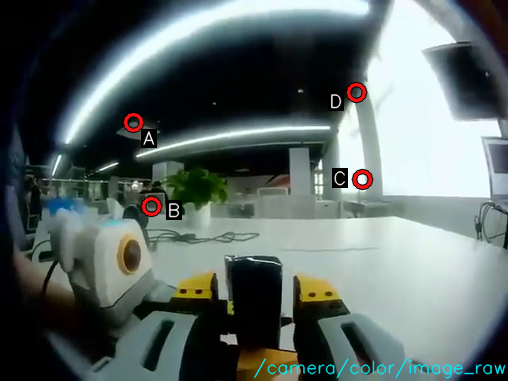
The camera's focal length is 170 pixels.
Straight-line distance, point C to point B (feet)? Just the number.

13.2

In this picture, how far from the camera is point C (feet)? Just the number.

8.0

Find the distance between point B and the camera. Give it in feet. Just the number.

9.6

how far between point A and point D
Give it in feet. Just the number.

14.2

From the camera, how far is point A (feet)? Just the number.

8.1

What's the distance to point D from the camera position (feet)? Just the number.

7.1

